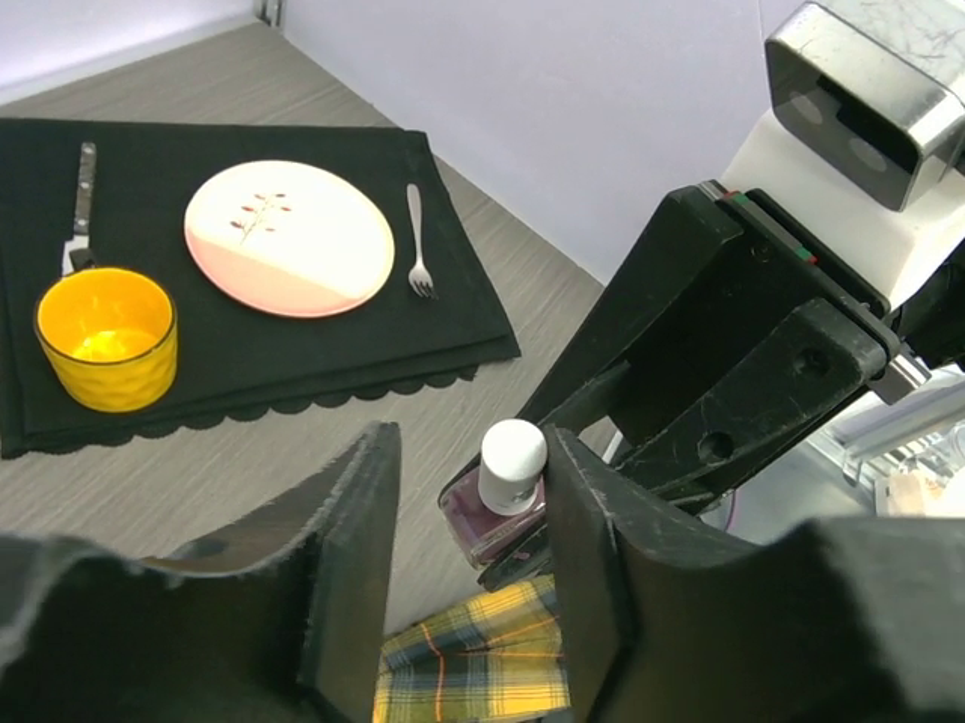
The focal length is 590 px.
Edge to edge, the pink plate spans 20.7cm.
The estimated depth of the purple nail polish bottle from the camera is 15.2cm.
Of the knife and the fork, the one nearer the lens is the knife.
